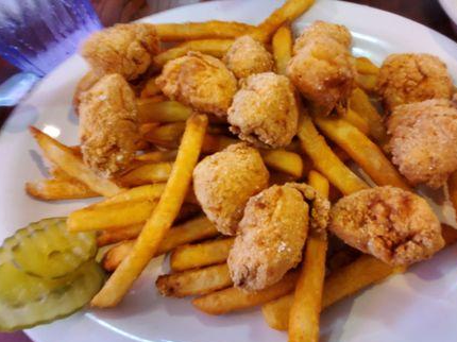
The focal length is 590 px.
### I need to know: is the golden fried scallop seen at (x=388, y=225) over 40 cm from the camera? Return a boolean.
false

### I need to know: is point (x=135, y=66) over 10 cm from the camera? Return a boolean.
true

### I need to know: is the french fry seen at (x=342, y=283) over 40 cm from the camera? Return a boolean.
false

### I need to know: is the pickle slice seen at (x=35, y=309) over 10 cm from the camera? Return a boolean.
true

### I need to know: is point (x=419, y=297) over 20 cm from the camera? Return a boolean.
true

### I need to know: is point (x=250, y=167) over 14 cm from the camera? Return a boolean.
true

